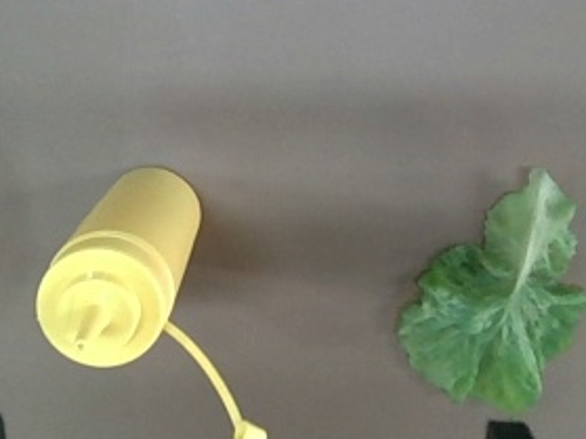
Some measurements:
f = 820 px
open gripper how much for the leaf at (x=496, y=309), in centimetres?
10.7 cm

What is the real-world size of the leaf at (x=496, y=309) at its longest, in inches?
6.3 in

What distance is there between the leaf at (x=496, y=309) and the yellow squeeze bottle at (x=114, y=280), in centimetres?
27.5 cm

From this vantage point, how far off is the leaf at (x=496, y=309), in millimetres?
544 mm

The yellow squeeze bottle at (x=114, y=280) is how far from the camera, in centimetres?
38.1 cm

